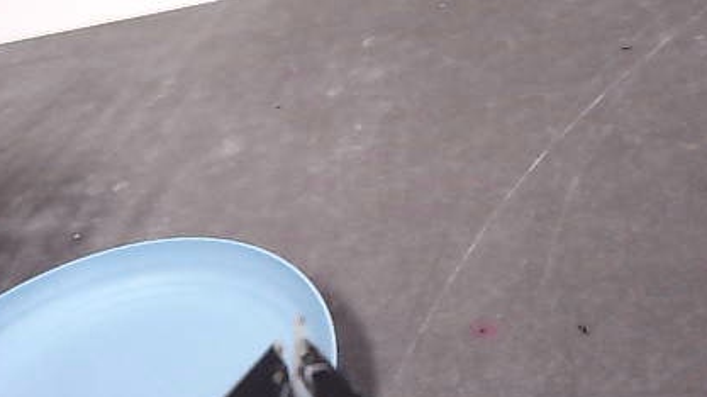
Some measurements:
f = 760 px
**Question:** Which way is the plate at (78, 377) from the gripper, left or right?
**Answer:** I'm going with left.

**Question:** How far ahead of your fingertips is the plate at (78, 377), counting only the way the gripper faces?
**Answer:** Roughly 16.9 cm ahead of the tips.

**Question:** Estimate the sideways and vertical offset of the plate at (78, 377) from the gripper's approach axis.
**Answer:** You'd move 9.2 cm to the left and 11.3 cm down.

